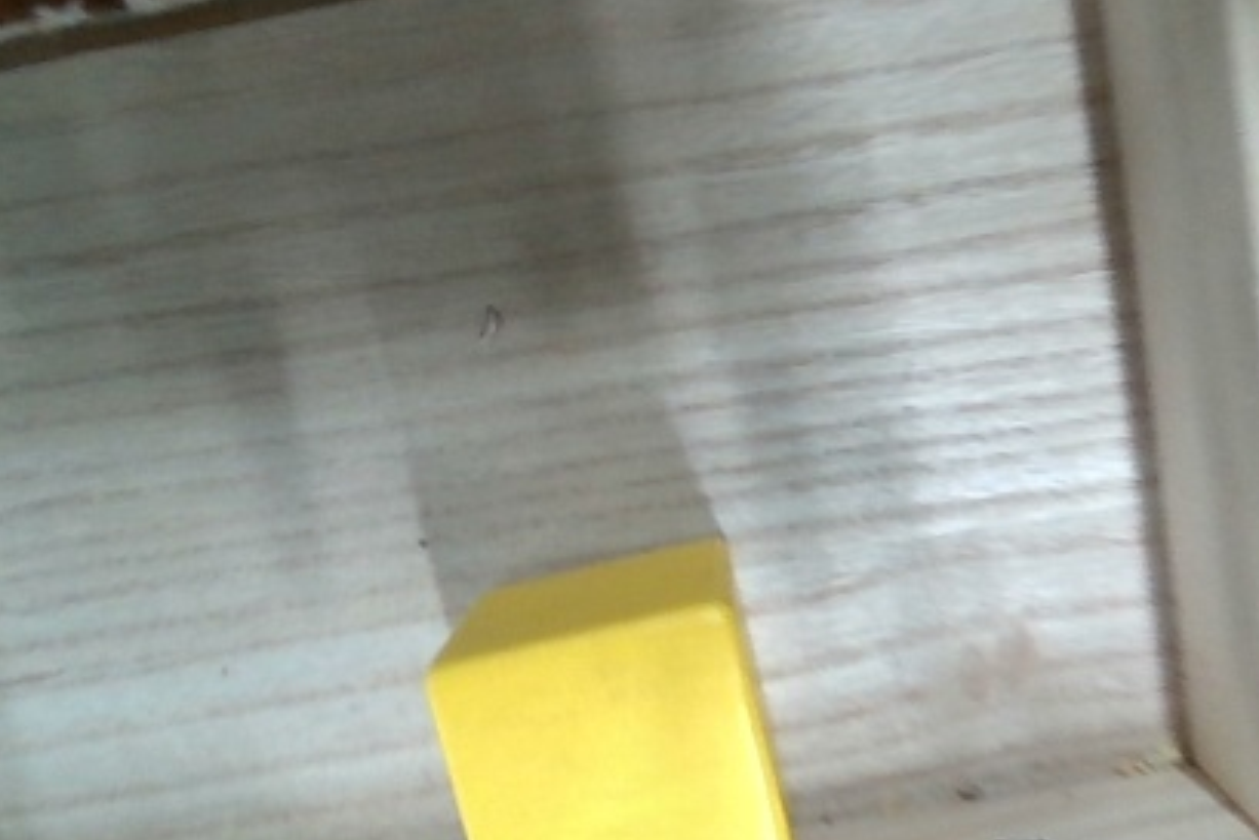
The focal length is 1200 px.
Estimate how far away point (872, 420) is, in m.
0.226
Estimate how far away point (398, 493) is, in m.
0.227
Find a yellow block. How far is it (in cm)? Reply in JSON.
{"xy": [595, 700], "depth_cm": 18.3}
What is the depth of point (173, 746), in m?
0.233
